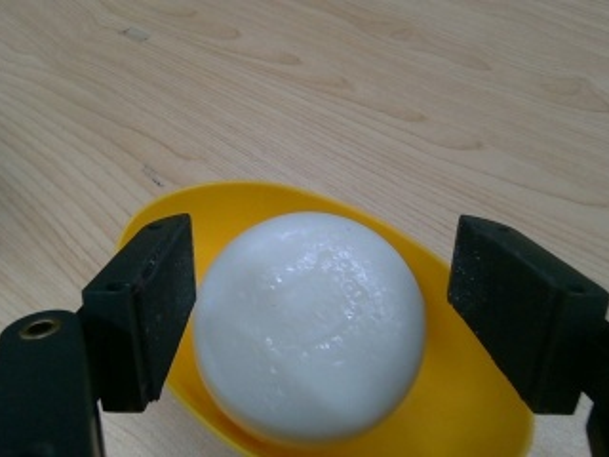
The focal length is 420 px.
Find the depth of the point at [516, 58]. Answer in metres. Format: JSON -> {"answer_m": 0.249}
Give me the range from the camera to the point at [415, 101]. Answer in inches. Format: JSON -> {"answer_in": 9.2}
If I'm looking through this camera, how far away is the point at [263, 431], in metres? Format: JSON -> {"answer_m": 0.100}
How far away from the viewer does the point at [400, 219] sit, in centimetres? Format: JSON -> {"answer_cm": 19.5}
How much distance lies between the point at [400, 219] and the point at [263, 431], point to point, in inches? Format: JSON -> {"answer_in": 4.8}
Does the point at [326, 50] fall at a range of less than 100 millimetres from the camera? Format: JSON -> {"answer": false}
